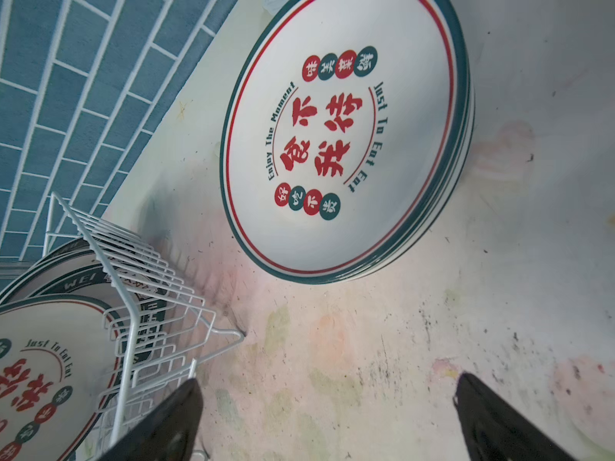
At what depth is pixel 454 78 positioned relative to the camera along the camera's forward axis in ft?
0.41

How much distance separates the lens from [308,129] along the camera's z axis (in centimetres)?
20.1

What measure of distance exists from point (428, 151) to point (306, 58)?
0.435 feet

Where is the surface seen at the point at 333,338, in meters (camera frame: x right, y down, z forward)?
(0.023, 0.084, 0.211)

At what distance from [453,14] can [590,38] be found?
79 millimetres

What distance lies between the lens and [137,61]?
1.359 ft

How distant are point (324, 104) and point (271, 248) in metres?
0.11

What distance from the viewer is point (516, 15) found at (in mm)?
154

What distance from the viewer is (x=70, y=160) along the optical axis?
20.61 inches

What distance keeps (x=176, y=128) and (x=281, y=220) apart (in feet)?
1.05

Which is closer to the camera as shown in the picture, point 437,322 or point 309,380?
point 437,322

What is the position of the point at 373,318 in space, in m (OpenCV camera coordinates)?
(0.050, 0.063, 0.191)

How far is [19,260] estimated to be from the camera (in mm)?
735

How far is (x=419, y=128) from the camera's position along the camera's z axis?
137 mm

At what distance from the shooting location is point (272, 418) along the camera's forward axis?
0.25 meters

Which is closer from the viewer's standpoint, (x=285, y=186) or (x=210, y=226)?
(x=285, y=186)

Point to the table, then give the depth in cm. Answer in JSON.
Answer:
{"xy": [390, 319], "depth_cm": 18.2}

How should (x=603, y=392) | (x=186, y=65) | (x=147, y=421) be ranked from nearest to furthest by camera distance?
(x=147, y=421) → (x=603, y=392) → (x=186, y=65)
